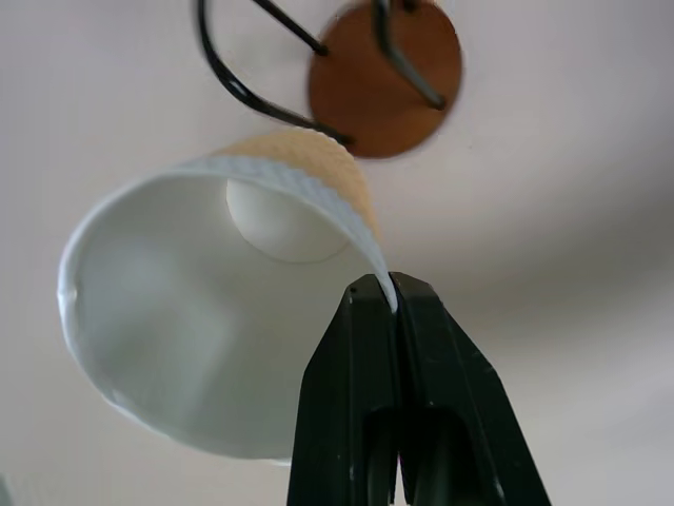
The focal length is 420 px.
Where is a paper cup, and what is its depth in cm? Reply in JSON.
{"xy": [204, 276], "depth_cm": 13.0}
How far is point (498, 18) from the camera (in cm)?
24.6
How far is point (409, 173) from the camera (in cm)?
27.8
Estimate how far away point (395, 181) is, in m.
0.283
